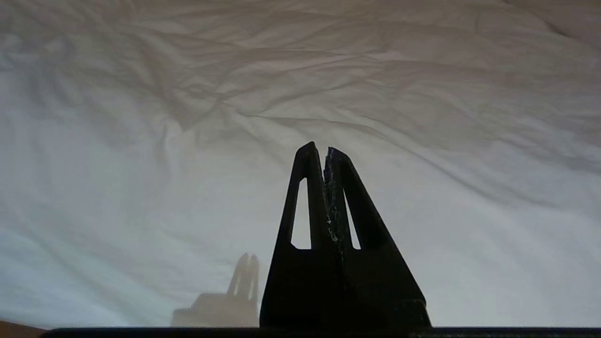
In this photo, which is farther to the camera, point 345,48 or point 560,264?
point 345,48

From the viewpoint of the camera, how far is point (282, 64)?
1.972 ft

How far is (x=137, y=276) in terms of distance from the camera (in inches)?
17.09

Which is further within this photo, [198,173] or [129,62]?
[129,62]

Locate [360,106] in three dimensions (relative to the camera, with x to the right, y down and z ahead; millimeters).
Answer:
(96, -106, 501)

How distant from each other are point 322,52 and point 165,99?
0.352 m

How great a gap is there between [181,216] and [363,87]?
376 millimetres

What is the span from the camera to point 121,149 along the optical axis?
1.338ft

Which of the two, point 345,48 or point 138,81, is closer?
point 138,81

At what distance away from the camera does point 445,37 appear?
778mm

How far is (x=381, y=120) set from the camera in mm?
476

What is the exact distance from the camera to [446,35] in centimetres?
78.5

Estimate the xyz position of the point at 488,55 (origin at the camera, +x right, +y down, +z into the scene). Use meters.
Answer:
(0.439, -0.272, 0.707)

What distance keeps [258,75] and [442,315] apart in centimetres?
48.8

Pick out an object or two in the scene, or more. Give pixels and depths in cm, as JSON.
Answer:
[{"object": "rumpled duvet", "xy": [188, 117], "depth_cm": 44.8}]

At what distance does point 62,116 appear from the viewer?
430mm

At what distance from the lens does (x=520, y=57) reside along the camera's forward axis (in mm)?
708

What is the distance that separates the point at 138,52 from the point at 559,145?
28.94 inches
